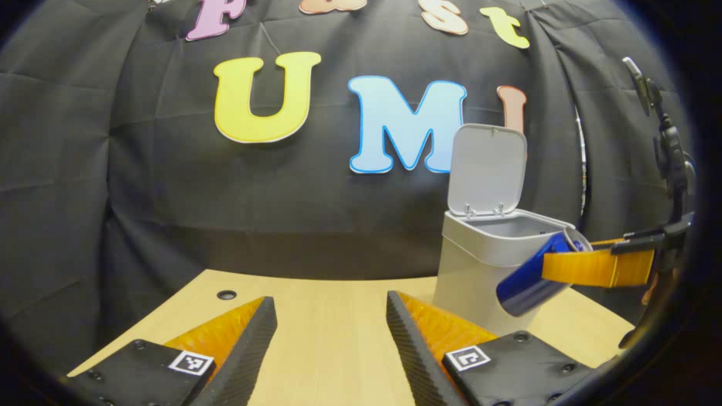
For this image, determine the depth of the surface at (382, 7). [millimeters] Answer: ~637 mm
Distance of the surface at (301, 322) from the lens (millimeters)? Answer: ~506 mm
Check whether the distance from the camera to the surface at (418, 20) exceeds 290 mm. Answer: yep
More than 400 mm between the camera and the surface at (424, 213)? Answer: yep
